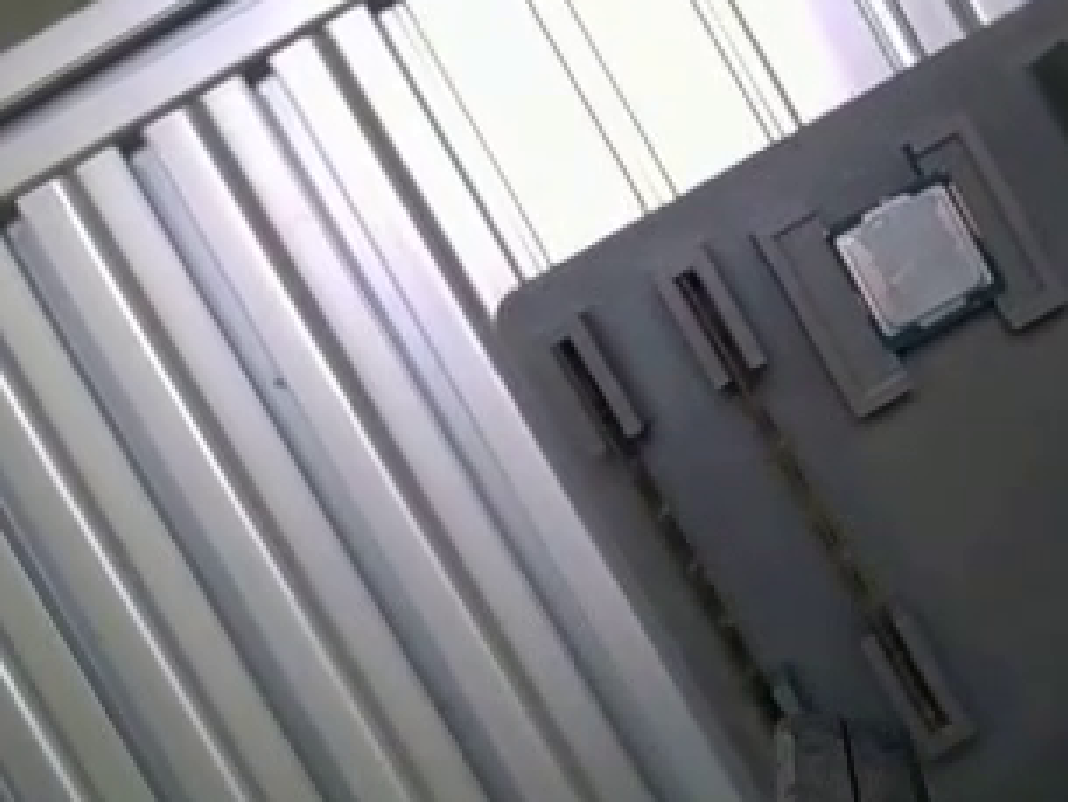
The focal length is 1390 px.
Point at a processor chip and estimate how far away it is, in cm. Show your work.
Pixel: (908, 250)
Edges: (885, 200), (946, 322)
Span in pixels = √((946 − 885)² + (322 − 200)²) = 136 px
Actual span ≈ 3.6 cm
Distance from the camera = focal length × actual span ÷ span in pixels = 1390 × 3.6 ÷ 136 = 36.8 cm
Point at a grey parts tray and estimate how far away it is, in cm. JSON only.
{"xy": [856, 443], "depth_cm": 37.2}
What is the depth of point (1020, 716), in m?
0.374
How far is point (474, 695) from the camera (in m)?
0.379
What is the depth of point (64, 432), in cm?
37.7
